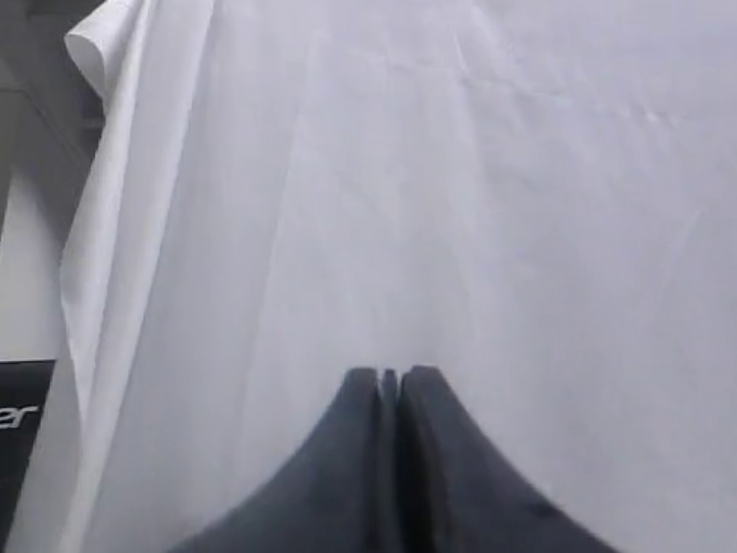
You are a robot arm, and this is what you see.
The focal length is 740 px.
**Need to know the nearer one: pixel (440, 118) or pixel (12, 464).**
Should be pixel (12, 464).

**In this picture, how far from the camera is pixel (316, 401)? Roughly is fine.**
Somewhere near 0.72 metres.

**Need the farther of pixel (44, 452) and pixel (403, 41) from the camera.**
Pixel (403, 41) is further away.

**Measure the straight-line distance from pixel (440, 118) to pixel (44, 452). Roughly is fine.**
About 0.51 metres, straight-line.

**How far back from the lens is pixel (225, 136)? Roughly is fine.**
0.81 metres or so.

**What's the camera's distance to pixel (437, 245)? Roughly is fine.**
Maybe 0.77 metres.

